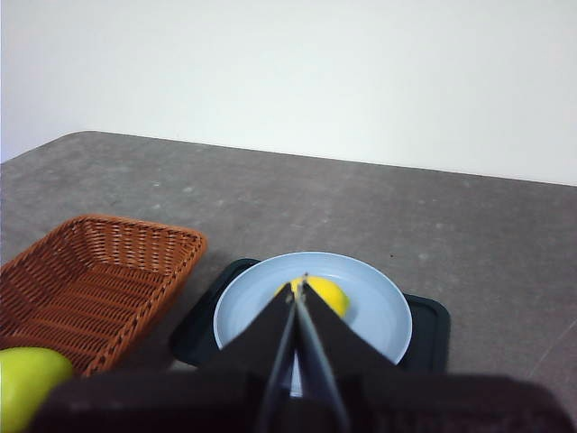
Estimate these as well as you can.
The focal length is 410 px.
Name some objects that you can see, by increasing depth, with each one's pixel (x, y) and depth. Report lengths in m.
1. green apple: [28, 375], 0.302 m
2. black tray: [193, 342], 0.415 m
3. light blue plate: [379, 313], 0.431 m
4. brown wicker basket: [94, 285], 0.485 m

